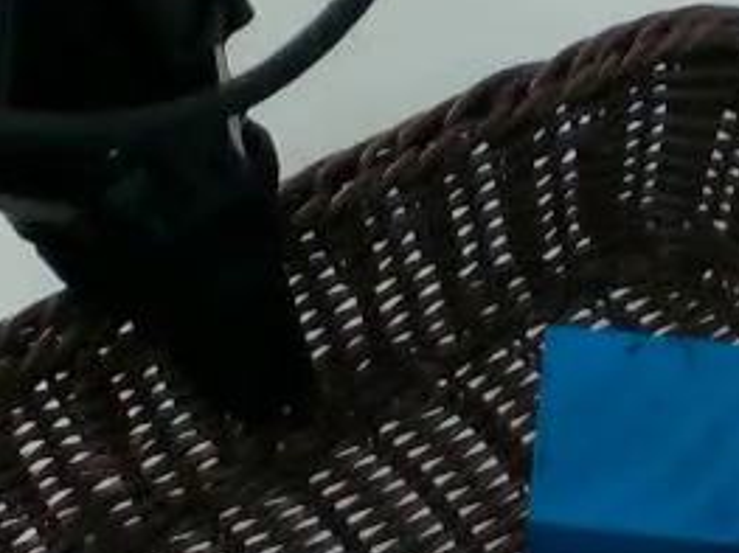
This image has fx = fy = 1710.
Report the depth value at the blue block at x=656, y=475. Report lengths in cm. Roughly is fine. The camera is 45 cm from the blue block at x=656, y=475.
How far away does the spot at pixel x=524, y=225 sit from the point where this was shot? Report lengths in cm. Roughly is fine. It's 54 cm away.
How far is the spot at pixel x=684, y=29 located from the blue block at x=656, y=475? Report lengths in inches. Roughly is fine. I'd say 6 in.
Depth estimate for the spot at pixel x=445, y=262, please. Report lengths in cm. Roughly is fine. 53 cm or so.
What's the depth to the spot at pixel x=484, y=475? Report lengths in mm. Depth: 532 mm.
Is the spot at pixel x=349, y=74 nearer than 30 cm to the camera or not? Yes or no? No.
